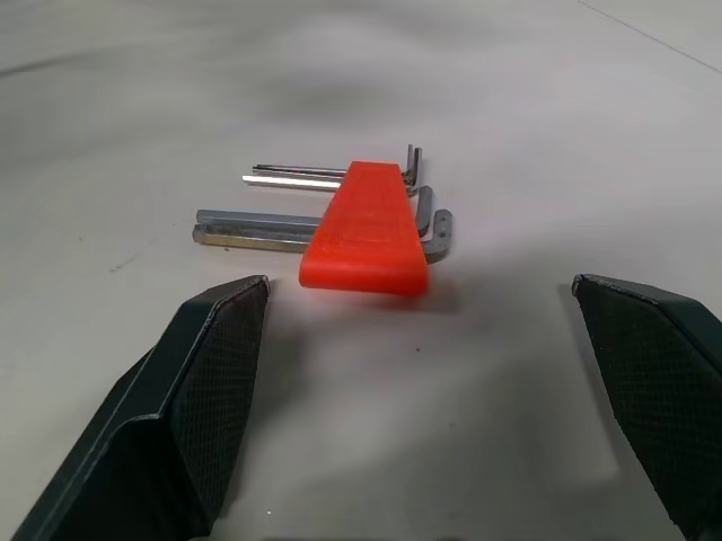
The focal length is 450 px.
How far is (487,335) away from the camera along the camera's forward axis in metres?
0.10

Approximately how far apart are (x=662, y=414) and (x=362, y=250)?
6.2cm

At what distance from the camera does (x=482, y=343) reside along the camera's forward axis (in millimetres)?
98

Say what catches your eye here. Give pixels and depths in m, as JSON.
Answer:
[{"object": "hex key holder", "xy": [366, 228], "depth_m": 0.106}]

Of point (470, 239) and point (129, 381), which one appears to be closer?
point (129, 381)

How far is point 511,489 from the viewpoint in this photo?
7.9 cm

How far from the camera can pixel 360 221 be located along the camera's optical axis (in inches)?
4.23

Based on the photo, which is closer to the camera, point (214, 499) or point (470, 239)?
point (214, 499)

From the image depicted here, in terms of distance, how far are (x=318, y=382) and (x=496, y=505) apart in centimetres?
4.0

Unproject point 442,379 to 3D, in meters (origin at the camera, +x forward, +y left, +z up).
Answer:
(0.092, -0.018, -0.023)

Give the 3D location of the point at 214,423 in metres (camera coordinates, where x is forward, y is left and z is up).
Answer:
(0.069, 0.022, -0.024)

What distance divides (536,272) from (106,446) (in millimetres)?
97

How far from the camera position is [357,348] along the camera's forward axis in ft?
0.32

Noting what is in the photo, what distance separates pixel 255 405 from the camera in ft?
0.29

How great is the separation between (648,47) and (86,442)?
0.831 feet

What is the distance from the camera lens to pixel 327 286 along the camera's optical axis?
3.99 inches

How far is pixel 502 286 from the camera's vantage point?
10.8cm

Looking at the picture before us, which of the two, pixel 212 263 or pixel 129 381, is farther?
pixel 212 263
